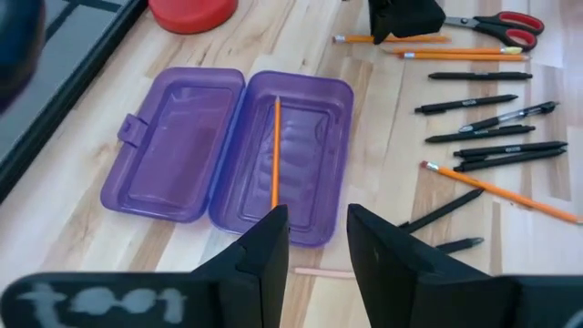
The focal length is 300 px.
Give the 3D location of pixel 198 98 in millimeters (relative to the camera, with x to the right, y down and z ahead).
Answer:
(-136, -97, 420)

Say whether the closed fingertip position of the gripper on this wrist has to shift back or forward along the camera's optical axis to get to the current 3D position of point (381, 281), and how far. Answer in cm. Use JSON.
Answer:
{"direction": "back", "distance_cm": 3.4}

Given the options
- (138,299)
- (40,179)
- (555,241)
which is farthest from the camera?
(40,179)

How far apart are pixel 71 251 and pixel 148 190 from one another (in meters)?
0.107

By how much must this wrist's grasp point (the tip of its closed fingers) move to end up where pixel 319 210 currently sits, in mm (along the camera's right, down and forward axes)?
(20, 33, 239)

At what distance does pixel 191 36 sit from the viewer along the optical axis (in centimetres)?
47.8

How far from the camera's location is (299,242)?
0.331 meters

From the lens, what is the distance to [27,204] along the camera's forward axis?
0.366 metres

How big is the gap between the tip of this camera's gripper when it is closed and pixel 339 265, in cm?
23.8

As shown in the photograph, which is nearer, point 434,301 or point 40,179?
point 434,301

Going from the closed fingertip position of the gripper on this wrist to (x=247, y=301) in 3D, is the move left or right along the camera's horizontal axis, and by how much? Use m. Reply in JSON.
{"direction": "left", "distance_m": 0.018}

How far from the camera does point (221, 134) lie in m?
0.391

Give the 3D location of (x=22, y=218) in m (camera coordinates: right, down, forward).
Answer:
(-0.334, 0.063, 0.359)

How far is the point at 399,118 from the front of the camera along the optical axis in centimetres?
40.1

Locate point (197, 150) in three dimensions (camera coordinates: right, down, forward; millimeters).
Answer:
(-127, -21, 389)

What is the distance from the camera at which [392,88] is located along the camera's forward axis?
16.62 inches

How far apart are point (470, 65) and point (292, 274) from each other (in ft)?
1.297

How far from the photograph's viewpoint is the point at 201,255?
1.099 ft

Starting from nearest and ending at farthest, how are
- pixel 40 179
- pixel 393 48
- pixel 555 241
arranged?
pixel 555 241
pixel 40 179
pixel 393 48

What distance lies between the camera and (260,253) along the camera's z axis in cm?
6.9

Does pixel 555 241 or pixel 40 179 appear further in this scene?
pixel 40 179

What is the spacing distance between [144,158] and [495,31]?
54.9 centimetres

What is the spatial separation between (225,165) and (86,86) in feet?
0.888

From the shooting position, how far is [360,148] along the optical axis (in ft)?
1.262

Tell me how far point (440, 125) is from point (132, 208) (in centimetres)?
40.7

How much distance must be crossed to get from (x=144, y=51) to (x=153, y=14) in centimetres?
7.0

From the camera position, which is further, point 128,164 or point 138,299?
point 128,164
